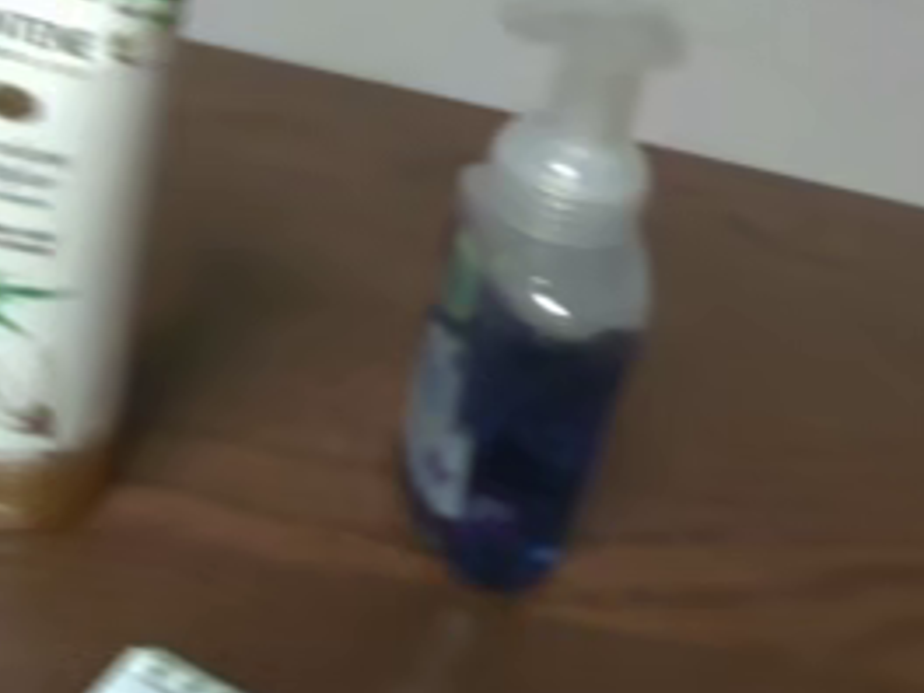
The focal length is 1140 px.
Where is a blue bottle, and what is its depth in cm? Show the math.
Location: (540, 316)
Edges: (450, 267), (648, 313)
Size in the image = √((648 - 450)² + (313 - 267)²) = 203 px
Physical size ≈ 5.4 cm
Depth = focal length × physical size / size in the image = 1140 × 5.4 / 203 = 30.3 cm
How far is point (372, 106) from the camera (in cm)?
58.6
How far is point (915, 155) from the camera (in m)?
0.63
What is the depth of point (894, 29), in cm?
59.6
